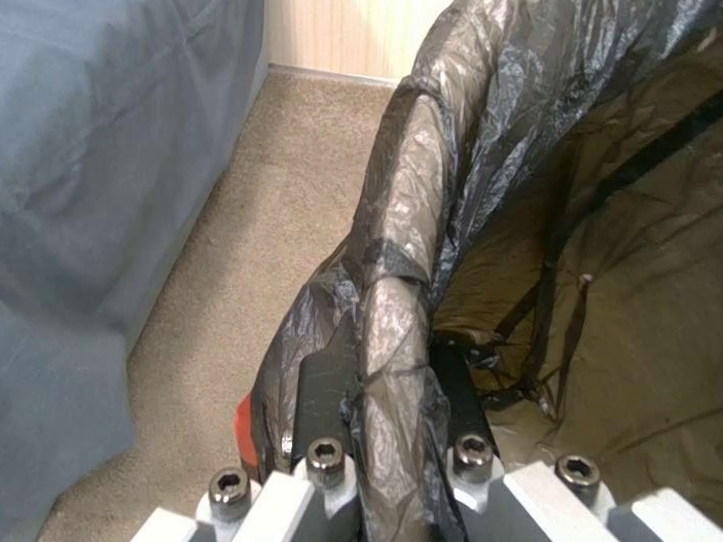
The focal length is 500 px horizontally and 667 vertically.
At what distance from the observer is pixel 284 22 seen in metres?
0.973

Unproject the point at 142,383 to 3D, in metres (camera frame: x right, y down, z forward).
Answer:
(-0.265, 0.101, 0.586)

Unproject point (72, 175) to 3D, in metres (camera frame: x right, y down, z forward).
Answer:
(-0.229, -0.057, 0.384)

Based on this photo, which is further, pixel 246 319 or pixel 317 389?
pixel 246 319

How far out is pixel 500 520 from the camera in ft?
0.282

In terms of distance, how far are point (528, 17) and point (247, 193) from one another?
695mm

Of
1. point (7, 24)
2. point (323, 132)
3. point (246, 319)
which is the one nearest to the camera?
point (7, 24)

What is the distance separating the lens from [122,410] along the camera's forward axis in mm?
372

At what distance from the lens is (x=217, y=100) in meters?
0.621

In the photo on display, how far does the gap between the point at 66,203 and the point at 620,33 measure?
0.383 m

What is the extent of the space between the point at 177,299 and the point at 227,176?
0.709ft

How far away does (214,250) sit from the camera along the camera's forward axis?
717 millimetres

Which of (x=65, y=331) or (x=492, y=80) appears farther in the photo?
(x=65, y=331)

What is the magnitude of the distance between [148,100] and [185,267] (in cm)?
25.2

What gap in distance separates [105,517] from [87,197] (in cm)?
25.6

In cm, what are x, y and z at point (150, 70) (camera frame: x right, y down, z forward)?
(-20.5, -14.6, 47.9)

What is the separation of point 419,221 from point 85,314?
1.257 ft

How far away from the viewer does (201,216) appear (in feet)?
2.490

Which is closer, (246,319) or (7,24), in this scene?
(7,24)

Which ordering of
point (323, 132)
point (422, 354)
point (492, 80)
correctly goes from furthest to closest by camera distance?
point (323, 132), point (492, 80), point (422, 354)

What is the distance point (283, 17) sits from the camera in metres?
0.968

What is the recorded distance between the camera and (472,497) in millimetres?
93

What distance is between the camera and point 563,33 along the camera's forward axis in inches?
5.46
